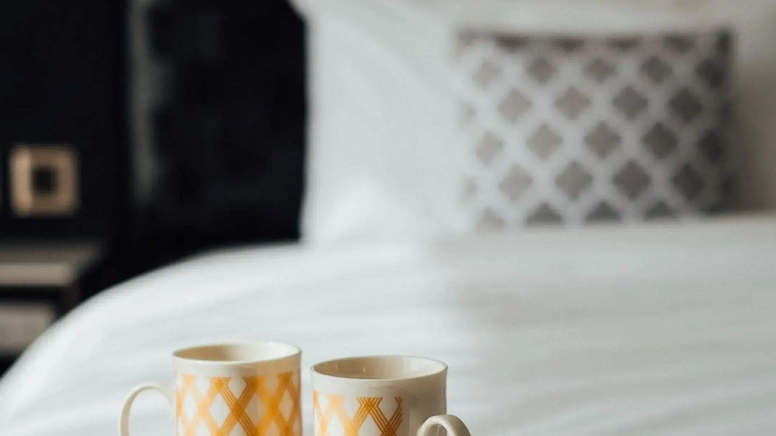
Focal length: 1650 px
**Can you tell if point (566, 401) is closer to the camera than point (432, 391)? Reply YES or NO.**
NO

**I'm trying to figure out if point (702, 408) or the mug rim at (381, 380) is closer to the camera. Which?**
the mug rim at (381, 380)

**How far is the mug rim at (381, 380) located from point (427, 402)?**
roughly 3.5 cm

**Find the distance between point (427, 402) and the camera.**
roughly 100.3 cm

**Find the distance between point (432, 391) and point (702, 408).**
roughly 40.0 cm

